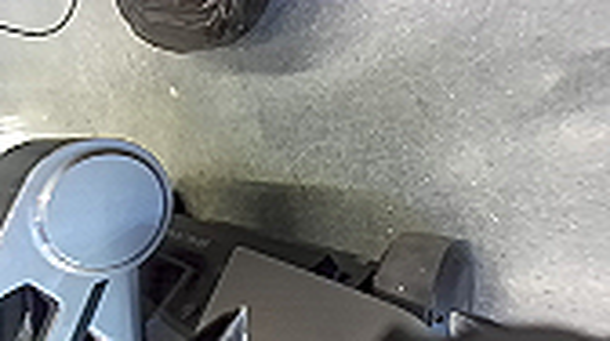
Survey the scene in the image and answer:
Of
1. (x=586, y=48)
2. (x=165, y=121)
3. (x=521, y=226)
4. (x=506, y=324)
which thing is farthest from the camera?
(x=165, y=121)

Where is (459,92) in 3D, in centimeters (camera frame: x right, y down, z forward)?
(15.8, -8.0, 33.5)

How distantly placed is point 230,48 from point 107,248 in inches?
14.02

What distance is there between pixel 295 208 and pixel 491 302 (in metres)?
0.282

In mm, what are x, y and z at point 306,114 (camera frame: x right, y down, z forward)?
(4, -79, 459)

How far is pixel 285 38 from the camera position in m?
0.450

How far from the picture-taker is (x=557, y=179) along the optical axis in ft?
0.995

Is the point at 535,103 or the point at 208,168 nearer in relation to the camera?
the point at 535,103

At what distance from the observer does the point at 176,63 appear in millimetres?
618

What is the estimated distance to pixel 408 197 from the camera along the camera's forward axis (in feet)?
1.299

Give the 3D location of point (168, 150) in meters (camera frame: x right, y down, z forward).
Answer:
(-0.292, -0.043, 0.709)

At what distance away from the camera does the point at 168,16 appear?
384mm

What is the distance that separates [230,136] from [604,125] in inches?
19.00

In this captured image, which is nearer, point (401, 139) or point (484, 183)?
point (484, 183)

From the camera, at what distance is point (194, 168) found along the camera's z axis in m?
0.664

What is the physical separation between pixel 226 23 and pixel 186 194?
0.425 m

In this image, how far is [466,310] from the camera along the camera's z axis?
1.084 ft

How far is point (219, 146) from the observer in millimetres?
597

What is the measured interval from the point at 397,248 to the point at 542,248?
14.3 centimetres

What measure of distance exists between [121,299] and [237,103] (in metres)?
0.335

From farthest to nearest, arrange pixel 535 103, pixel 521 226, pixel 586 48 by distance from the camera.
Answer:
pixel 521 226, pixel 535 103, pixel 586 48

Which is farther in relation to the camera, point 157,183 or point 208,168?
point 208,168

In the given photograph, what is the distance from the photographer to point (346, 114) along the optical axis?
1.379 ft
